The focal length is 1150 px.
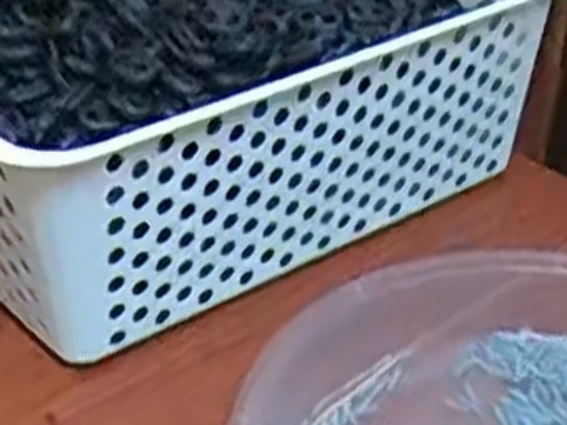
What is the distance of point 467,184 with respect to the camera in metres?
0.593

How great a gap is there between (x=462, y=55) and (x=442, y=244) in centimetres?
11.2

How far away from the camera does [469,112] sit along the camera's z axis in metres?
0.559

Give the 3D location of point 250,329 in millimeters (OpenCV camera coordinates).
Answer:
(-15, 55, 538)

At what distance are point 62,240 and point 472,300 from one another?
0.584 ft

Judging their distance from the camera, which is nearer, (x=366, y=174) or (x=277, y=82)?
(x=277, y=82)

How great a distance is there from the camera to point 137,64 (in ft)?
1.572

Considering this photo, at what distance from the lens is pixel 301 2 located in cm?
52.8

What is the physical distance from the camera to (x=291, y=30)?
0.503m

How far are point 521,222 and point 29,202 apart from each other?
0.964 feet

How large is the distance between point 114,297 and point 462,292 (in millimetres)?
149

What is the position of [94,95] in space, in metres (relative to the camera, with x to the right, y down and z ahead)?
(-0.076, -0.047, 0.461)

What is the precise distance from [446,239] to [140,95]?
0.688 ft

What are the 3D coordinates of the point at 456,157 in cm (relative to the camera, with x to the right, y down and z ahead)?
(8.6, -2.8, 57.4)

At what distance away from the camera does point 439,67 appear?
1.718 ft

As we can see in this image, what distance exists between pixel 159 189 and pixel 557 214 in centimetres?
26.3

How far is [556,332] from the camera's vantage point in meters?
0.492

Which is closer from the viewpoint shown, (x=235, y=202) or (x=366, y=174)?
(x=235, y=202)

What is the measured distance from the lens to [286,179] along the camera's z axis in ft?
1.617

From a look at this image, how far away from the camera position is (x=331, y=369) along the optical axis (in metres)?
0.472

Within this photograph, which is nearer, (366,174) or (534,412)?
(534,412)
